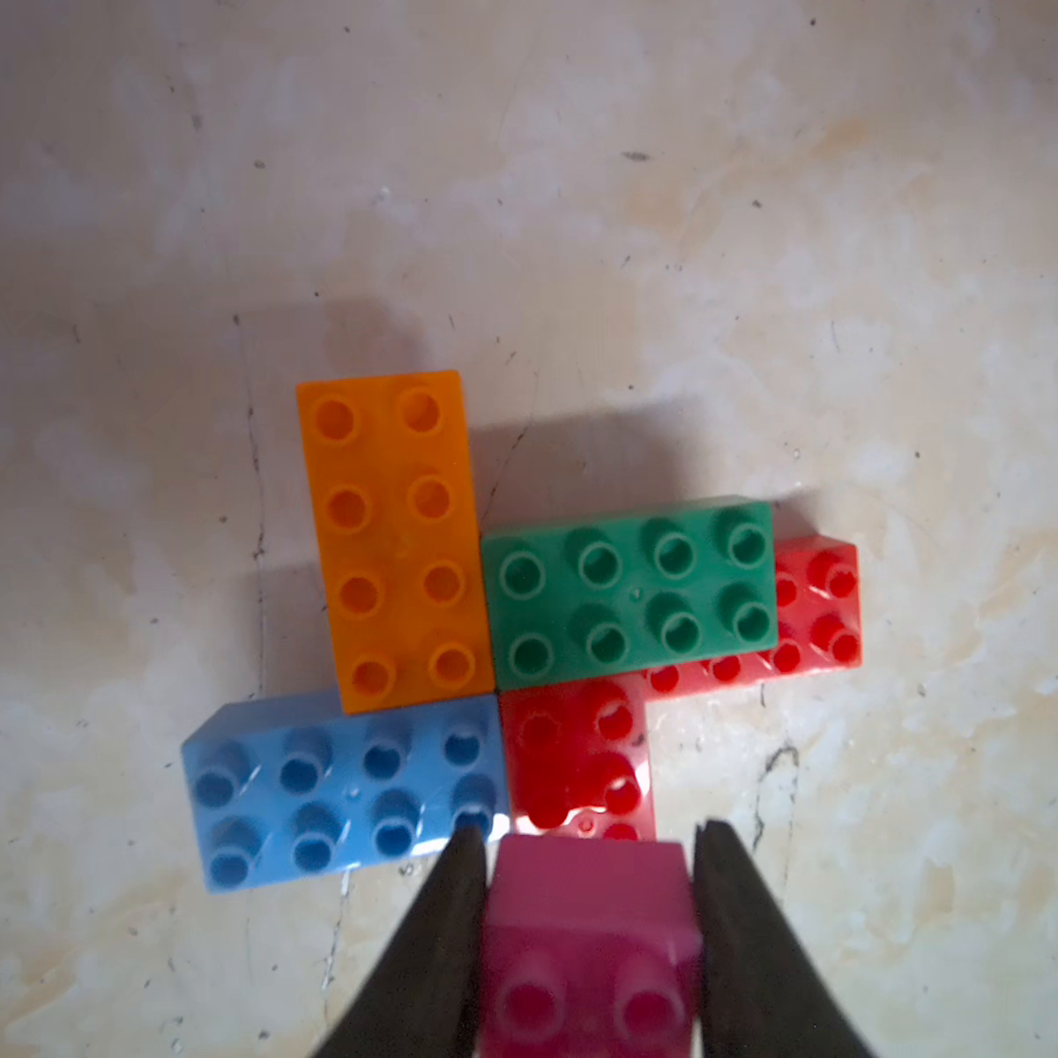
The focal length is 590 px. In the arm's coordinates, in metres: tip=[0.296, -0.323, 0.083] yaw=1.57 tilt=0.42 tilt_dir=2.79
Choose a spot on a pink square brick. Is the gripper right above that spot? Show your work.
Pink square brick: at (591, 927)
Where the gripper would land: (584, 858)
Offset right in the picture ≈ -0.002 m
Offset up in the picture ≈ 0.001 m
Picture right, in the arm's axes = (cos(yaw), sin(yaw)) = (cos(1.57), sin(1.57)) = (0.001, 1.000)
Picture up, in the arm's axes = (-sin(yaw), cos(yaw)) = (-1.000, 0.001)
Move = offset right × picture right + offset up × picture up = -0.002 × (0.001, 1.000) + 0.001 × (-1.000, 0.001) = (-0.001, -0.002) m
New position = tip + move = (0.296, -0.323) + (-0.001, -0.002) = (0.295, -0.325) m
Length of the move = √((-0.001)² + (-0.002)²) = 0.002 m
Lined up (within 0.02 m)? 0.002 < 0.02, so yes
